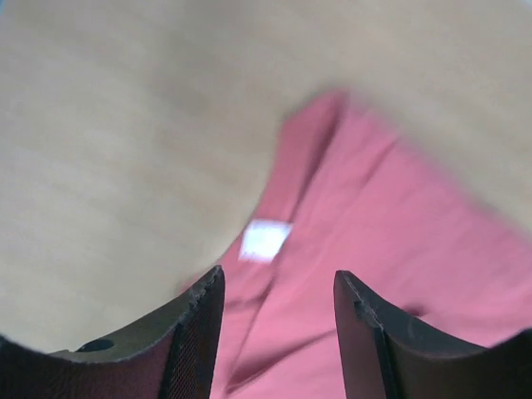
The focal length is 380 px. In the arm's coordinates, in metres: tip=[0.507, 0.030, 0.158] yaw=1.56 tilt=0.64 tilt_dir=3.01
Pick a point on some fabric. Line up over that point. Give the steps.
Fabric: at (372, 211)
Going straight down, the gripper lands at: (266, 210)
Gap right in the image: about 0.084 m
Gap up in the image: about -0.002 m
Image right, in the arm's axes = (cos(yaw), sin(yaw)) = (cos(1.56), sin(1.56)) = (0.011, 1.000)
Image up, in the arm's axes = (-sin(yaw), cos(yaw)) = (-1.000, 0.011)
Move = gap right * image right + gap up * image up = 0.084 * (0.011, 1.000) + (-0.002) * (-1.000, 0.011) = (0.003, 0.084) m
Goal = tip + move = (0.507, 0.030) + (0.003, 0.084) = (0.510, 0.114) m
Distance to move = sqrt(0.003^2 + 0.084^2) = 0.084 m
Lined up before moving (within 0.02 m)? 0.084 >= 0.02, so no
